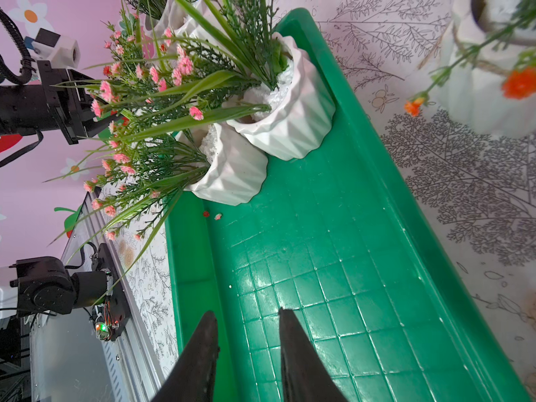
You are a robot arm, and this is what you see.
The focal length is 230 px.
Direction to move the gripper sideways, toward the white pot at pixel (x=291, y=133): right.
Looking at the image, the white pot at pixel (x=291, y=133) is positioned relative to the green storage box at pixel (x=329, y=249) in this vertical direction: up.
On the horizontal axis of the image, the green storage box at pixel (x=329, y=249) is positioned relative to the gripper on the right.
